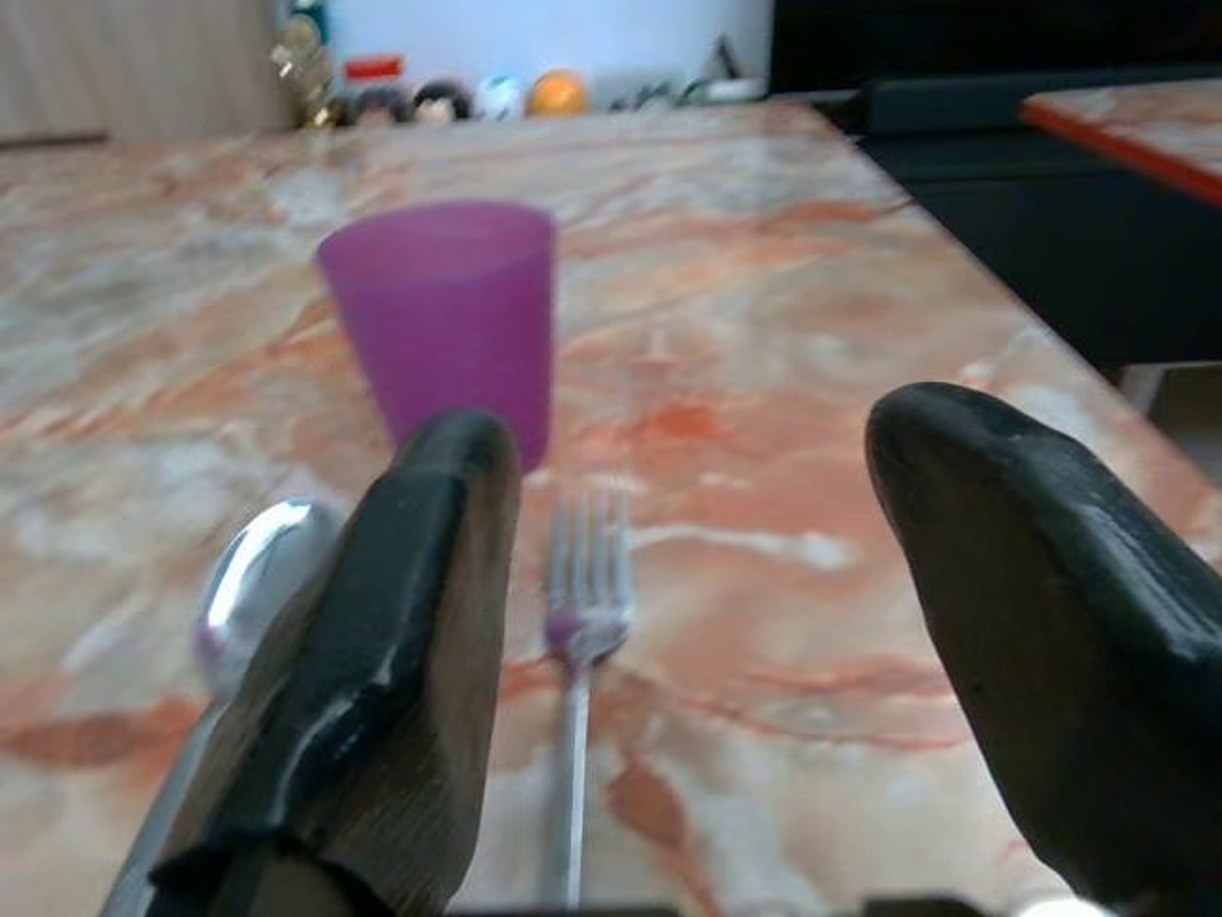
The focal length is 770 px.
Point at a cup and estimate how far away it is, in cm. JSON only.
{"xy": [445, 318], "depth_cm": 21.4}
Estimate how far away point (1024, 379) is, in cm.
30.3
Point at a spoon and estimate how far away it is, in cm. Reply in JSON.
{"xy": [260, 591], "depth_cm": 20.6}
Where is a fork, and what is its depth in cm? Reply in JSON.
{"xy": [579, 667], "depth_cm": 19.6}
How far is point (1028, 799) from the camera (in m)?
0.072
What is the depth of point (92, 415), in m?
0.326
